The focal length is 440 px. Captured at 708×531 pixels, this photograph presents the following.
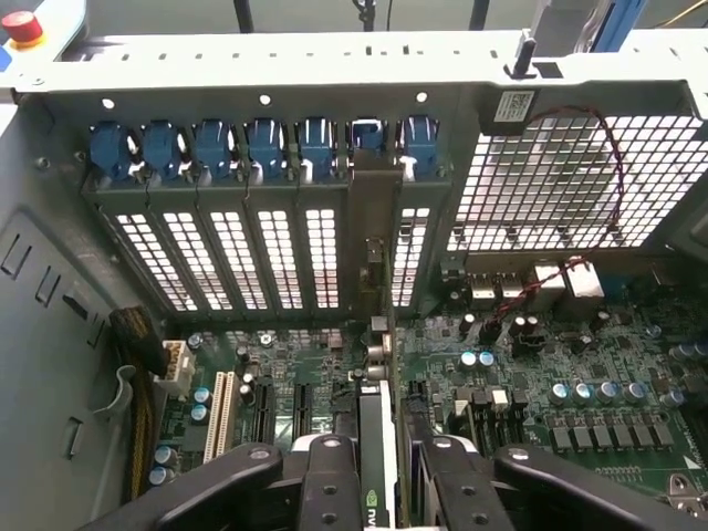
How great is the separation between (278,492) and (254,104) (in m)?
0.129

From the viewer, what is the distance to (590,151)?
18.7cm

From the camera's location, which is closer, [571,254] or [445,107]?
[445,107]

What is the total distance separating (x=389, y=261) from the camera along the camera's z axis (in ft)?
0.664

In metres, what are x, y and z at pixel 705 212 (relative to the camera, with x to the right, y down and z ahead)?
(0.175, -0.029, 0.214)

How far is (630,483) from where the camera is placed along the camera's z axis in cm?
20.9

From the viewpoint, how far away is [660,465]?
21.4cm

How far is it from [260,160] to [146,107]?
0.148 ft

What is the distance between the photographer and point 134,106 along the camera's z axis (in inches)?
6.25

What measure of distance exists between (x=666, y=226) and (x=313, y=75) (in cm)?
20.5

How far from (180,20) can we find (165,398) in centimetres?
168.8

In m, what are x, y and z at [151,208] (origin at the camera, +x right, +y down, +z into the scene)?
(-0.084, -0.026, 0.180)

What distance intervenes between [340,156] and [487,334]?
13.7cm

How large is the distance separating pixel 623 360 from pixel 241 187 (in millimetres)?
227

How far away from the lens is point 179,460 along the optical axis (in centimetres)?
21.5

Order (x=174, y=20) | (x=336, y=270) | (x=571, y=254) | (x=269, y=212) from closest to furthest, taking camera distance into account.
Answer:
(x=269, y=212) < (x=336, y=270) < (x=571, y=254) < (x=174, y=20)

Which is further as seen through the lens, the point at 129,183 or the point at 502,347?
the point at 502,347

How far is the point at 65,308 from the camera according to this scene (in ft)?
0.542

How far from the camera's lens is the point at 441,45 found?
18.87 inches

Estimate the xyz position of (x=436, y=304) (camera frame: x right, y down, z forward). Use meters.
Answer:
(0.051, 0.021, 0.267)

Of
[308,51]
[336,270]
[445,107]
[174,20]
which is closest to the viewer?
[445,107]

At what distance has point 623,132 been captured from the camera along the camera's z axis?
0.587 feet

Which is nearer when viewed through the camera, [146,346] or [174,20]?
[146,346]
